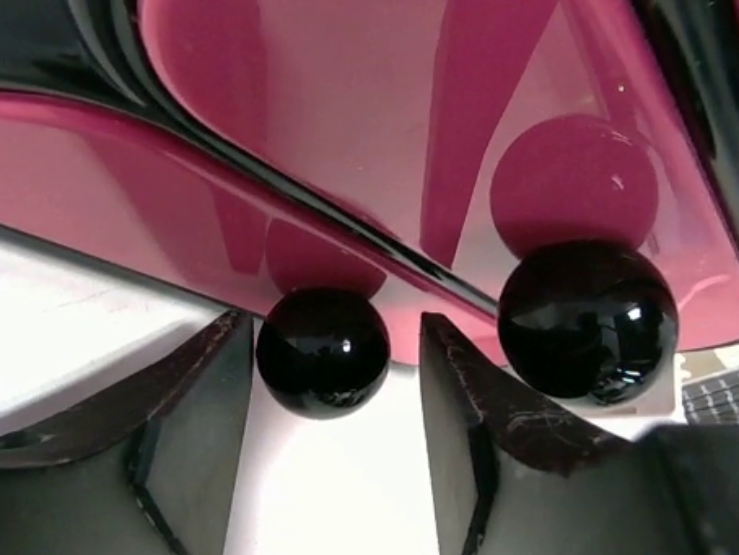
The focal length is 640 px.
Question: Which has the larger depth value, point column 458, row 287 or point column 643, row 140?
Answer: point column 458, row 287

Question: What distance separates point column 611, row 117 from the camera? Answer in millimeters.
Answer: 78 mm

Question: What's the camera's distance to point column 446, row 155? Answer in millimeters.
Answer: 85 mm

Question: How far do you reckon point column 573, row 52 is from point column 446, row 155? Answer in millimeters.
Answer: 23 mm

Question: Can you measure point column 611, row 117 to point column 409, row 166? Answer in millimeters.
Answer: 26 mm

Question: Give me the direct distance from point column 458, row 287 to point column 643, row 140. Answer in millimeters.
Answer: 60 mm

